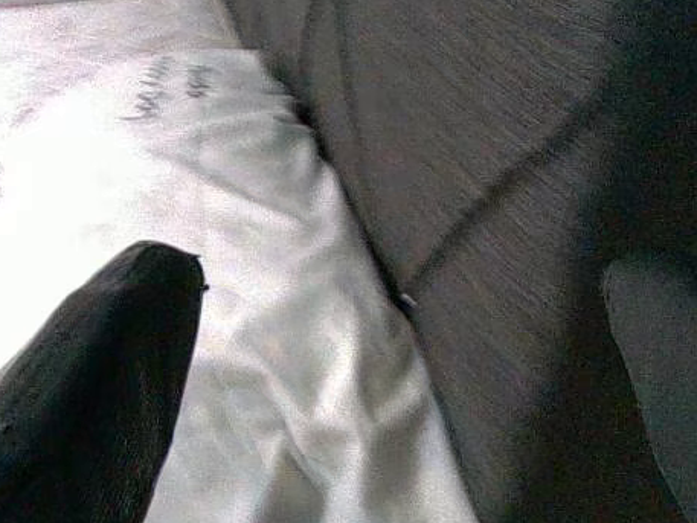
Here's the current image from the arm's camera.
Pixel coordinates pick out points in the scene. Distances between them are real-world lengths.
[INFO] spatial distance the spot at pixel 476,208 to the spot at pixel 345,409: 133 mm.
[INFO] spatial distance the spot at pixel 138,464 to the spot at pixel 679,366: 71 mm.
[INFO] spatial distance the spot at pixel 473,267 to the spot at pixel 571,298: 57 mm.
[INFO] the spot at pixel 473,267 vs the spot at pixel 138,464 farther: The spot at pixel 473,267.
